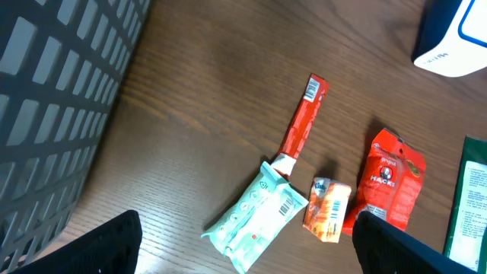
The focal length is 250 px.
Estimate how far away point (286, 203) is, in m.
0.33
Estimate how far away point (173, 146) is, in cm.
32.9
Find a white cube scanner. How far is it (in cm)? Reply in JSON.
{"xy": [450, 52], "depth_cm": 33.9}
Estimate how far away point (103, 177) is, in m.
0.32
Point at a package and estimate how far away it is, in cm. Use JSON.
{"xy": [393, 176], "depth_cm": 33.3}
